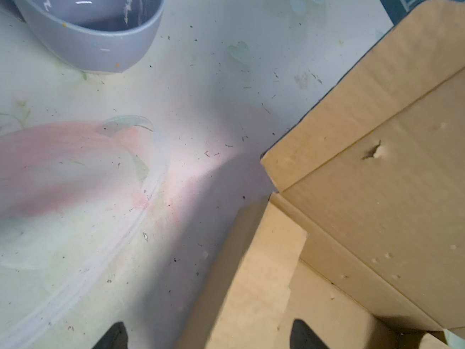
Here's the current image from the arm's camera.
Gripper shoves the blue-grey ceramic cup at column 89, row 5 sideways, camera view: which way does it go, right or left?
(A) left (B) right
(A)
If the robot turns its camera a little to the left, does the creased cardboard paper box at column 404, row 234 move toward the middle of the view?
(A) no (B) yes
(A)
